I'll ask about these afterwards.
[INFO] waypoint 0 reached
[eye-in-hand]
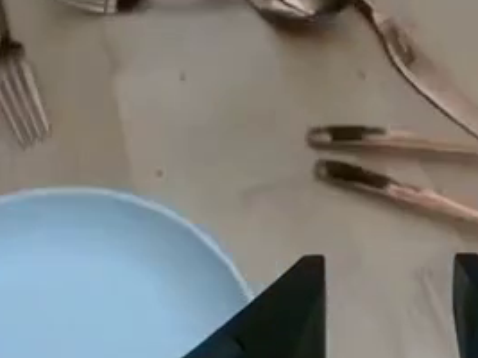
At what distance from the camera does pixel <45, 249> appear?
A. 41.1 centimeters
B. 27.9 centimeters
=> B.
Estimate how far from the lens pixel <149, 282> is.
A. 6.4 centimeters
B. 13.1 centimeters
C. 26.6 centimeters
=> C.
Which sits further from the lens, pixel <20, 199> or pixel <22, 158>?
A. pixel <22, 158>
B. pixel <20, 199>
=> A.
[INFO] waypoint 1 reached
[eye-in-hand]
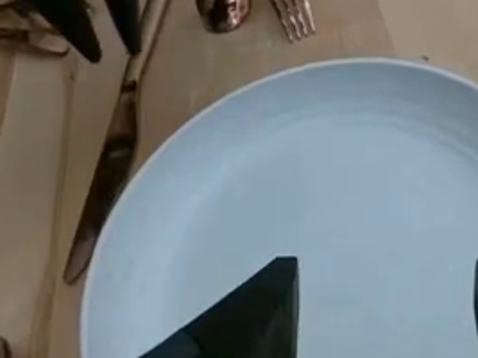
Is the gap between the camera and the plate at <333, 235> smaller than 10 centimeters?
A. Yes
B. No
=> B.
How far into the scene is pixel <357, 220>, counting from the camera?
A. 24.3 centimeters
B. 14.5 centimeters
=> A.
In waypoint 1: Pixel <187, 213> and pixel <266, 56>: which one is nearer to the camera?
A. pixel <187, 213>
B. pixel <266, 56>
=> A.
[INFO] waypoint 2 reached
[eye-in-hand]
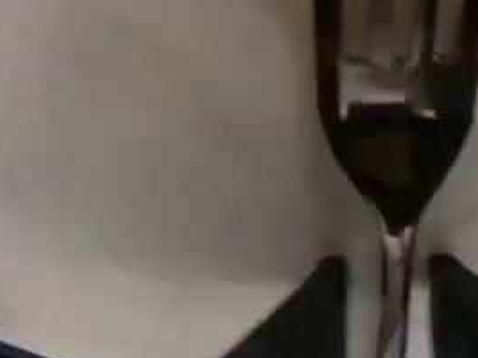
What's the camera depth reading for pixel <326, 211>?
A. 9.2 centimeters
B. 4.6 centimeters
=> A.
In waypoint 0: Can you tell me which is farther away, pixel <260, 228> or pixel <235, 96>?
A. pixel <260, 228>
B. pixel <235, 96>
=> B.
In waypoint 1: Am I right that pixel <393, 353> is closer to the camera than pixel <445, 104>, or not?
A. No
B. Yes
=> B.
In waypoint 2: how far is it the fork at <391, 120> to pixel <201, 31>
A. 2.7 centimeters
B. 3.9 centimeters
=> A.
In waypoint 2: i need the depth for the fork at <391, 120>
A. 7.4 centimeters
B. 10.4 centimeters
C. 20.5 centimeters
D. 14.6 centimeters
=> A.
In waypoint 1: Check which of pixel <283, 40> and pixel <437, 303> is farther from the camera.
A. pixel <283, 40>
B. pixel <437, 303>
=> A.
